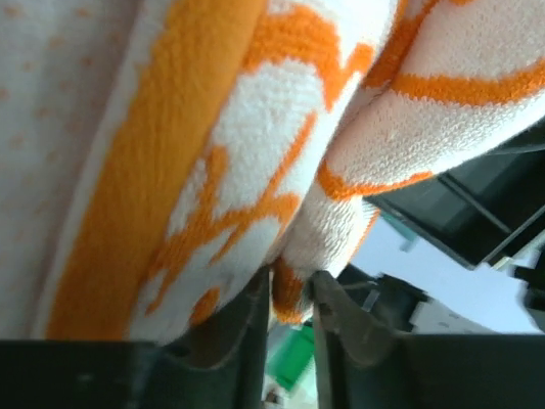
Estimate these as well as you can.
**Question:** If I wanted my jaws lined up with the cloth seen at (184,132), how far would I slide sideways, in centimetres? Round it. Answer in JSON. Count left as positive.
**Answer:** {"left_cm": 2}

